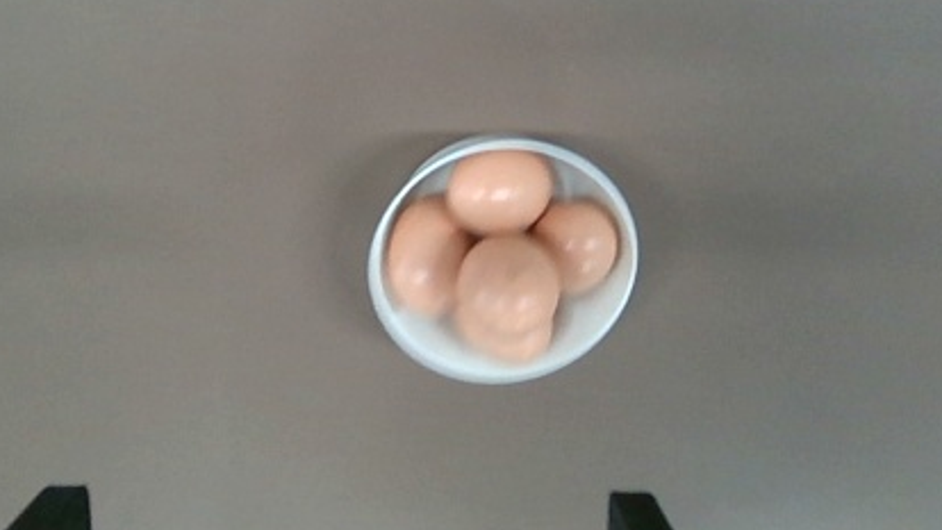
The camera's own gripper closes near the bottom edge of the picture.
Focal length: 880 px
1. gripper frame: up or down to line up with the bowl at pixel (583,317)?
down
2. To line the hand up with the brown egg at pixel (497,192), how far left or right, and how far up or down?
4.8 centimetres right and 3.4 centimetres up
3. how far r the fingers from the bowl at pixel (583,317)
26.0 centimetres
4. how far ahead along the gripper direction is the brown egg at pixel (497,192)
21.7 centimetres
